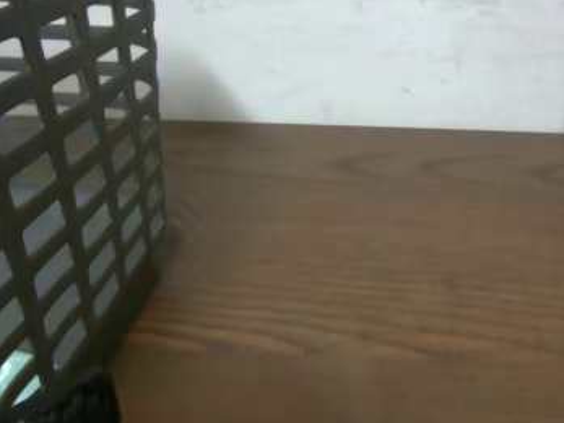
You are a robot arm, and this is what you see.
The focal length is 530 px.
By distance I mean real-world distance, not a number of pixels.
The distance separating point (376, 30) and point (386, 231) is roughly 24.2 centimeters.
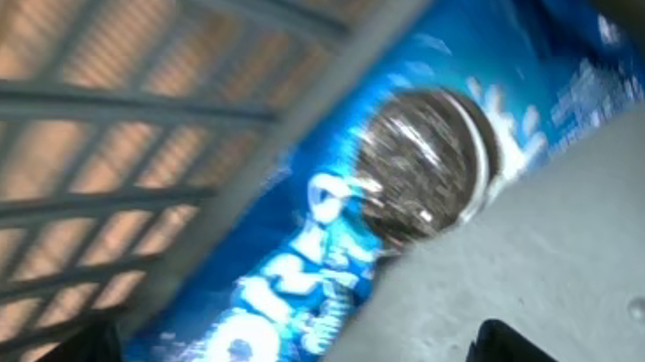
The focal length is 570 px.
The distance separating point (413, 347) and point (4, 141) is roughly 14.2 centimeters.
